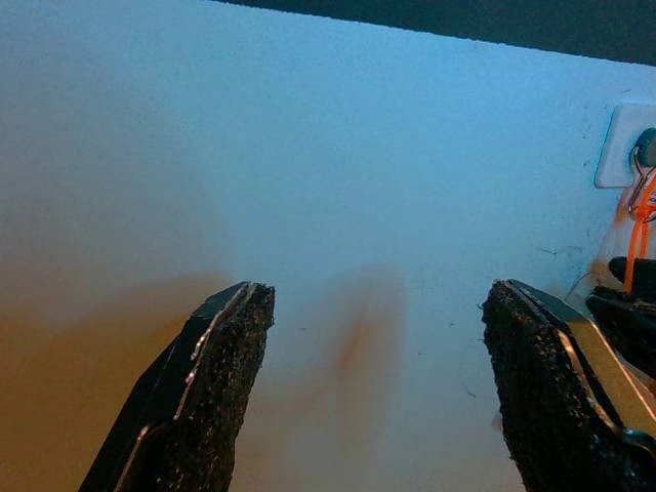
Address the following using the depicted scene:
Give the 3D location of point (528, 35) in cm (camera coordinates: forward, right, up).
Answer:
(14.4, 6.8, 7.3)

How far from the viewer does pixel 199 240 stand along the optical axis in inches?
4.47

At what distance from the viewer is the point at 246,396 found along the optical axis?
97 millimetres

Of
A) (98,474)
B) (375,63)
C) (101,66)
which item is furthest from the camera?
(375,63)

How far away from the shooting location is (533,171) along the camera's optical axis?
16.9 centimetres

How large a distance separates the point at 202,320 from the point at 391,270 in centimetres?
8.3

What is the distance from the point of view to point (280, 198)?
4.77 inches

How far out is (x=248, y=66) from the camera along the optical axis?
0.105m

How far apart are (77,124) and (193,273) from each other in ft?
0.149

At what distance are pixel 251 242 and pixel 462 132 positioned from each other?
3.21 inches

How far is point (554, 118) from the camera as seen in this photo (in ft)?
0.537

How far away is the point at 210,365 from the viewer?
0.076 m

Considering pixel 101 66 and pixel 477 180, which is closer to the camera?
pixel 101 66

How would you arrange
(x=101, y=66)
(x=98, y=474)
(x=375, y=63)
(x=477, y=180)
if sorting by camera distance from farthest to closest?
(x=477, y=180) > (x=375, y=63) > (x=101, y=66) > (x=98, y=474)

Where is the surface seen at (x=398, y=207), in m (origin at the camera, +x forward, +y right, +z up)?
(0.142, 0.023, 0.013)

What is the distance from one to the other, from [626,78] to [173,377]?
20.5 centimetres

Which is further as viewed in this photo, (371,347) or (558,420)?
(371,347)

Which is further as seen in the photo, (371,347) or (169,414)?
(371,347)

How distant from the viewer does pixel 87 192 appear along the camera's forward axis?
0.099 meters

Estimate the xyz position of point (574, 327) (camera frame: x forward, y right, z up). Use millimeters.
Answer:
(77, 45, -15)

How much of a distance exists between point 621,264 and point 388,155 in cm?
15.0

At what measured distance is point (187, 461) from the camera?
0.067 m

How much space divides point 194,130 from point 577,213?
6.75 inches
